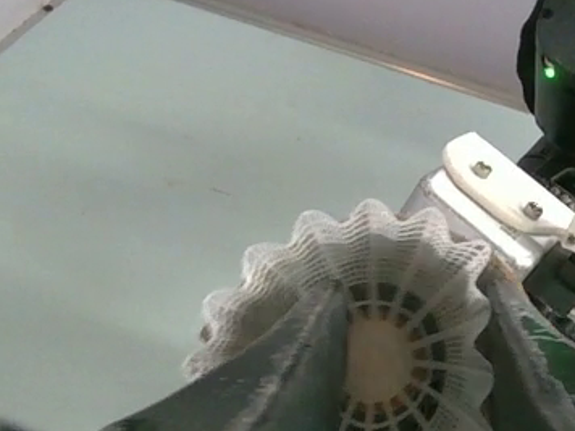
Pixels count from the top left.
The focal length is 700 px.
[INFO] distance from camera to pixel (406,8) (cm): 82.2
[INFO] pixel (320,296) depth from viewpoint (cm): 13.0
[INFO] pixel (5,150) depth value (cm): 74.1
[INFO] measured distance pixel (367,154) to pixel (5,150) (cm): 35.6
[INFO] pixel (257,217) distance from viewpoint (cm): 67.8
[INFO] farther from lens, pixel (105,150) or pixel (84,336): pixel (105,150)
